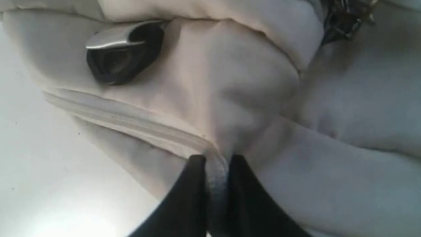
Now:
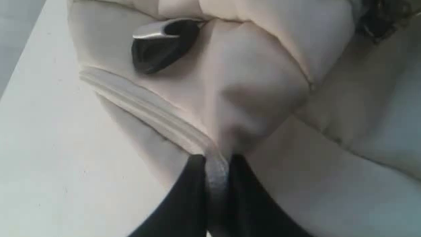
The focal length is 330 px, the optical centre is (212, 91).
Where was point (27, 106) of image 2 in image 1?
out of view
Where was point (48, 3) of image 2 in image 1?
out of view
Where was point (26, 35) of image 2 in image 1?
out of view
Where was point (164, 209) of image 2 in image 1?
on the gripper
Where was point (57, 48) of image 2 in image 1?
out of view
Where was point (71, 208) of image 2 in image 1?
[27, 94]
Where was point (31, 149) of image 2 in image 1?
out of view
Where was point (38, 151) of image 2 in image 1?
out of view
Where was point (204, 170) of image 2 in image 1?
on the gripper
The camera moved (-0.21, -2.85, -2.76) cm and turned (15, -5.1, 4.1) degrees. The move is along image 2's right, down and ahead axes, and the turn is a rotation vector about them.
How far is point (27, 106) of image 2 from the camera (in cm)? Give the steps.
Match in image 1: out of view, so can't triangulate
Estimated depth ≈ 61.0 cm
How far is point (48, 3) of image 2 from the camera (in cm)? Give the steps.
Match in image 1: out of view, so can't triangulate
Estimated depth ≈ 61.8 cm
